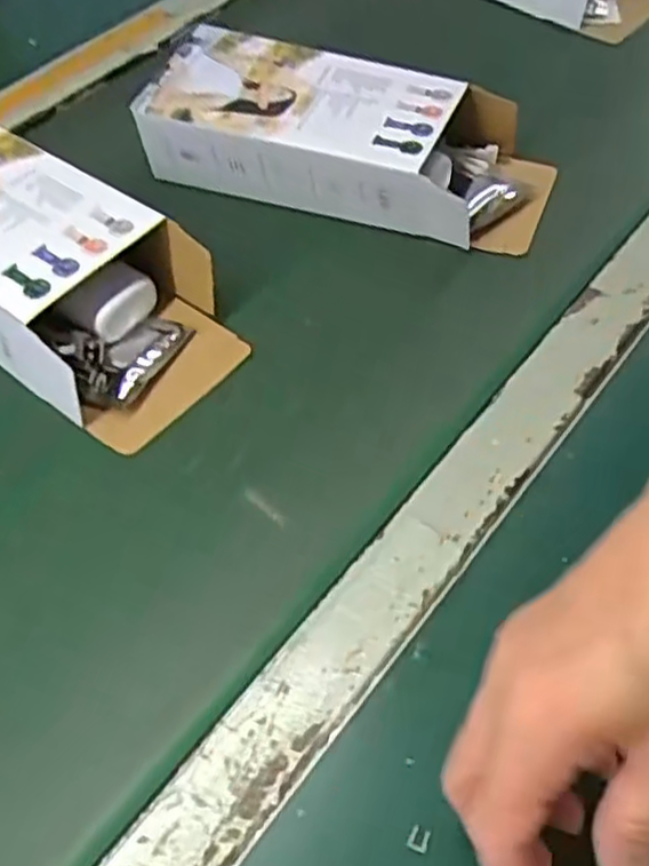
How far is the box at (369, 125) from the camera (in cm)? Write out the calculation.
Edges: (139, 93), (554, 184)
Actual size ≈ 27.2 cm
Size in pixels = √((554 − 139)² + (184 − 93)²) = 425 px
Focal length ≈ 810 px
Depth = focal length × actual size / size in pixels = 810 × 27.2 / 425 = 51.8 cm
